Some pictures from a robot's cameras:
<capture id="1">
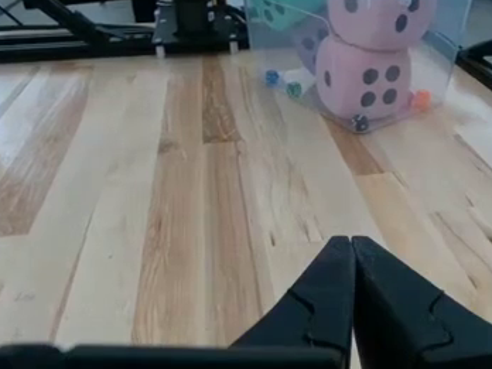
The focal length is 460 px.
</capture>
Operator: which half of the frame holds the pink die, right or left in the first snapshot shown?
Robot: right
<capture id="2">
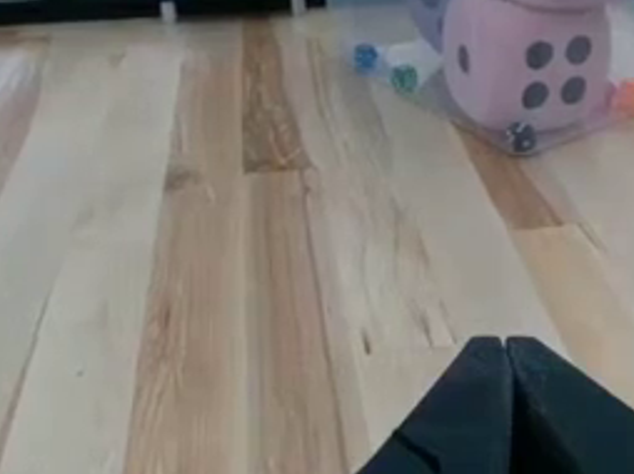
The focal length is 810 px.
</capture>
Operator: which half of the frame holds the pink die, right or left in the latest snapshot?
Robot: right
